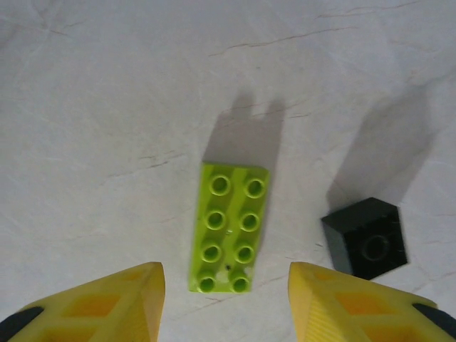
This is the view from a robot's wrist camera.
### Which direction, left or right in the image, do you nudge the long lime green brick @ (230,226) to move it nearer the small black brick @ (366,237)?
Right.

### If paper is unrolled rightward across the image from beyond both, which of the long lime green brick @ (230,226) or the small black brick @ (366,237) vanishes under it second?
The small black brick.

